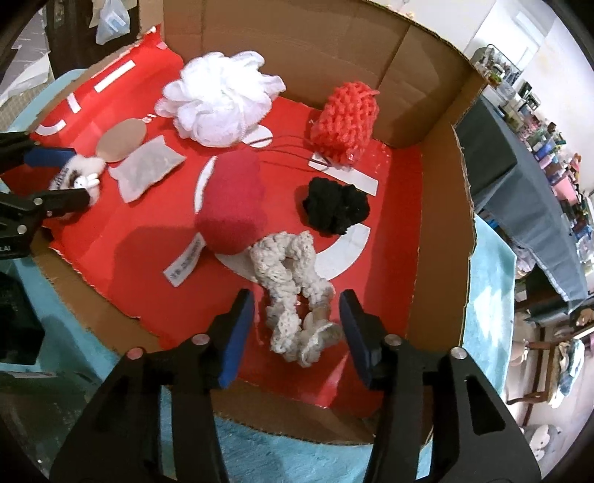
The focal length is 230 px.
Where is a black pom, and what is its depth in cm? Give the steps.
Location: (335, 207)
Opposite edges: (304, 200), (367, 216)
Size in the image = √((367 − 304)² + (216 − 200)²) = 65 px
Actual size ≈ 4.3 cm
Distance = focal length × actual size ÷ size in the image = 230 × 4.3 ÷ 65 = 15.2 cm
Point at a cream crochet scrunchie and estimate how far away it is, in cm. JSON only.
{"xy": [283, 259], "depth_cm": 13.1}
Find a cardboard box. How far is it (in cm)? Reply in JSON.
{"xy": [318, 44], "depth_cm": 15.8}
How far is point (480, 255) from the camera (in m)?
0.204
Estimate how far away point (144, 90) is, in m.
0.180
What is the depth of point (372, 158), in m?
0.212
